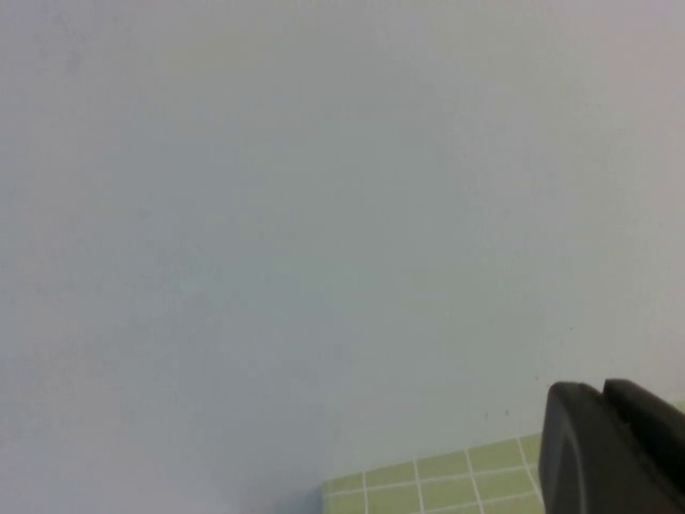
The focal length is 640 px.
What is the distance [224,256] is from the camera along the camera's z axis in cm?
56.6

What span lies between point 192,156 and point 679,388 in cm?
50.0

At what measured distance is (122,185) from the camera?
0.542 metres

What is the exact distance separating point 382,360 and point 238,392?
5.39 inches

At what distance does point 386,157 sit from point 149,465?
362 mm

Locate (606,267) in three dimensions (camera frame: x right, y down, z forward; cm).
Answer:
(24.2, 0.0, 58.9)

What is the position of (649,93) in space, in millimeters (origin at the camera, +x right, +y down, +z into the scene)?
(262, -147, 551)

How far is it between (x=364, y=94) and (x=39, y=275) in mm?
316

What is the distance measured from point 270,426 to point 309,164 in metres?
0.249

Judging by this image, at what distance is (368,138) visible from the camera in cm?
55.2

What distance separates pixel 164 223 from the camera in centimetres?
55.4

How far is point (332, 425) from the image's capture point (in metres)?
0.614

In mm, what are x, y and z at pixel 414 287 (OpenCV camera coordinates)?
(69, 19, 584)

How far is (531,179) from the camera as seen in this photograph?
0.565m

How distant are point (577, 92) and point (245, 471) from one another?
455 mm

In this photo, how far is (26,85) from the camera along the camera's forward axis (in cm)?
51.3

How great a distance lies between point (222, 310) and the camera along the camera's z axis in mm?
578

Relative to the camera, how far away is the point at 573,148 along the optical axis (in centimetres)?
56.0
